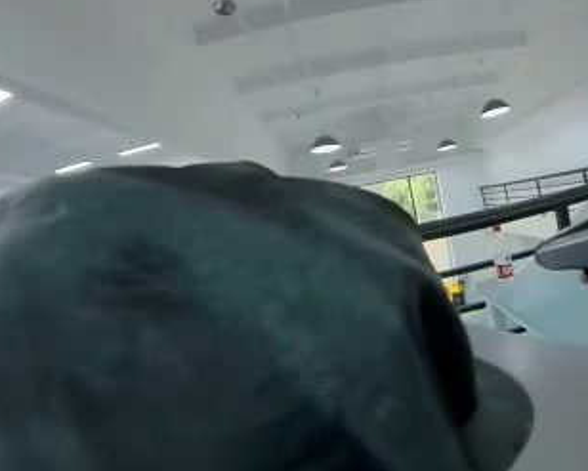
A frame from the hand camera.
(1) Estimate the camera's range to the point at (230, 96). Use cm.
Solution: 462.0 cm
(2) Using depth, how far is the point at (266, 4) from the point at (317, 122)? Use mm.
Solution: 3929 mm
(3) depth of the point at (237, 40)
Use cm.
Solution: 343.6 cm
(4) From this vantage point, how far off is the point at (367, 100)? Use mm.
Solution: 5547 mm
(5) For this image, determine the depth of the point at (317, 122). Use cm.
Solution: 661.7 cm
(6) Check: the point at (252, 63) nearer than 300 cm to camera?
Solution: no
